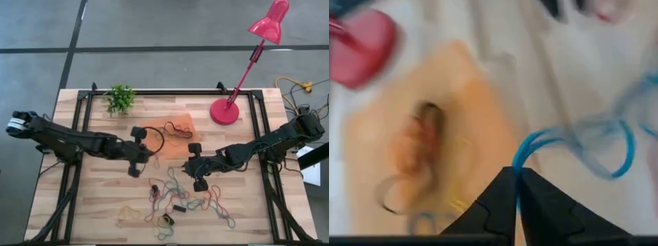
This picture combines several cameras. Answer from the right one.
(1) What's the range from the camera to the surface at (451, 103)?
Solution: About 35.9 cm from the camera.
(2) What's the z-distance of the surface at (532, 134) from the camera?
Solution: Looks like 29.5 cm.
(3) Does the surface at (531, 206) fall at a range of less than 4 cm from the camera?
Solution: no
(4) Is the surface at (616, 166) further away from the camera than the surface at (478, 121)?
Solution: no
